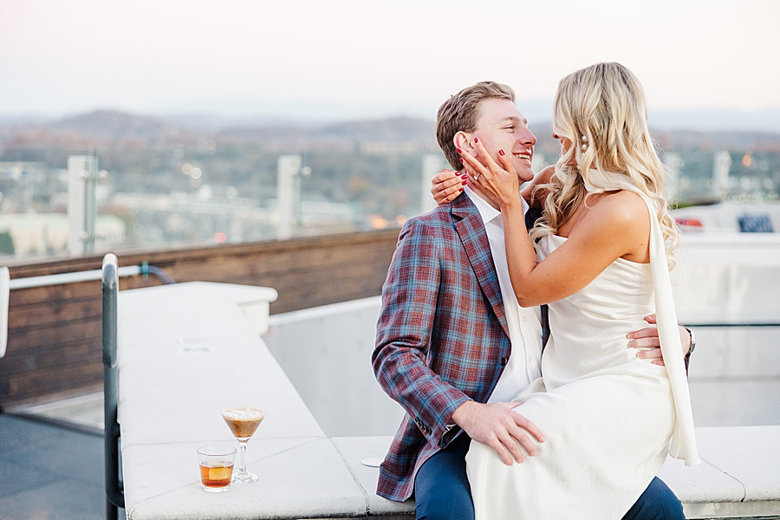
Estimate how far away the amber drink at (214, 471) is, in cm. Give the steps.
Endpoints: (216, 444), (216, 492)
Real span ~ 10.0 cm
Apparent span = 492 - 444 = 48 px
Focal length ~ 790 px
Distance from the camera = focal length * real span / apparent span = 790 * 10.0 / 48 = 164.6 cm
